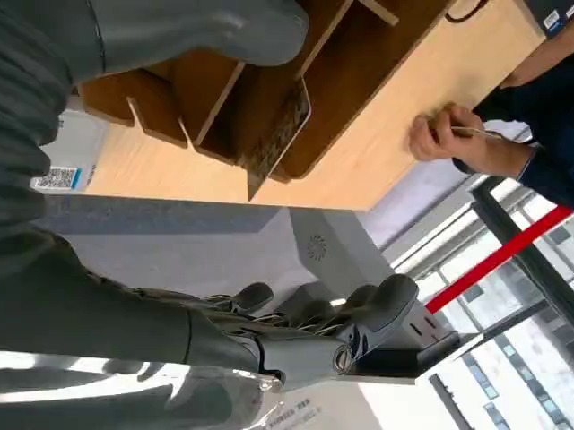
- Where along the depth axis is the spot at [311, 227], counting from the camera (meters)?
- From the lens, the spot at [311, 227] is about 1.499 meters away.
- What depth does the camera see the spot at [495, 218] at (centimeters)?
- The distance from the camera to the spot at [495, 218] is 365.5 centimeters.
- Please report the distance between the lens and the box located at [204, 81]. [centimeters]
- The camera is separated from the box located at [204, 81] by 20.8 centimeters.
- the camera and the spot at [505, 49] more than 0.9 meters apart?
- No.
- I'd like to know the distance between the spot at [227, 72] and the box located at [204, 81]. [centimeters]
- In the real scene, the spot at [227, 72] and the box located at [204, 81] are separated by 2.2 centimeters, point to point.
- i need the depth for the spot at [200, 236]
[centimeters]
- The spot at [200, 236] sits 223.9 centimeters from the camera.
